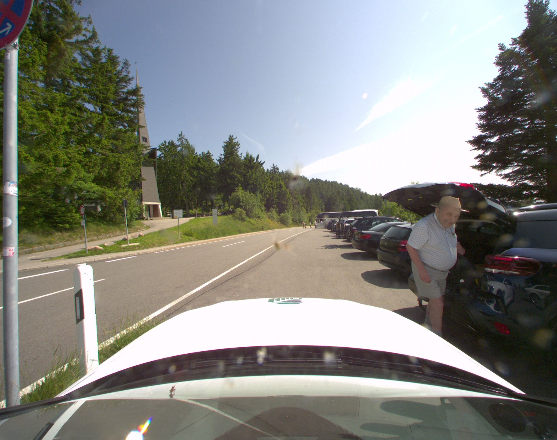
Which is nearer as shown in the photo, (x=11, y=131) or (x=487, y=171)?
(x=11, y=131)

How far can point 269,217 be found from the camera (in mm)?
58269

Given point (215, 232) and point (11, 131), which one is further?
point (215, 232)

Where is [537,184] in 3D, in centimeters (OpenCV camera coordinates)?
(1124, -151, 917)

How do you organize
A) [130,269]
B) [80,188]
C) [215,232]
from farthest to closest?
[215,232]
[80,188]
[130,269]

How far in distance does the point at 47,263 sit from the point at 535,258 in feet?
53.7

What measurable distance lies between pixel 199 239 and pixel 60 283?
1617cm

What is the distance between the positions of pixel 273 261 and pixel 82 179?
1903cm

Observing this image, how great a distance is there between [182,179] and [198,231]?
36.1 m

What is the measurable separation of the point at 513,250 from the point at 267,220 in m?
52.7

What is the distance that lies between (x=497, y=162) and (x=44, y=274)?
19588 mm

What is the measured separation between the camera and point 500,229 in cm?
236

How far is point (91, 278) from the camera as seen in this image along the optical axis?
20.3 ft

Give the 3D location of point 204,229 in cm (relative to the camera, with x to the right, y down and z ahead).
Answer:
(-884, 118, 2371)

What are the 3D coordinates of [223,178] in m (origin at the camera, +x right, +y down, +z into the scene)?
(-16.02, -10.86, 56.87)

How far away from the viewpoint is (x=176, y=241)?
1871 cm

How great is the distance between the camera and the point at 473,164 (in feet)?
41.0

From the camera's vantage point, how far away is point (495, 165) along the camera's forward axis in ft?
33.5

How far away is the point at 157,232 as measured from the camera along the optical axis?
20.4m

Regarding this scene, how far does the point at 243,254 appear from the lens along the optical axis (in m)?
9.94

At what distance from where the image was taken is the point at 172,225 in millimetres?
28134

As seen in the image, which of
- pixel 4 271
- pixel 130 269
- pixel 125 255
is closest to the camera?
pixel 130 269

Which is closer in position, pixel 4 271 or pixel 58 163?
pixel 4 271
